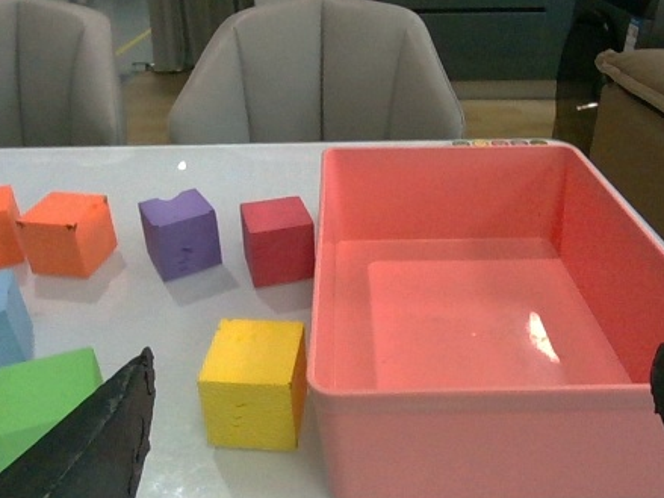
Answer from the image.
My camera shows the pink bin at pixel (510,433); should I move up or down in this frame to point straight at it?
down
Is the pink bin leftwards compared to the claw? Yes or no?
no
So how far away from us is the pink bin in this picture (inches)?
12.9 inches
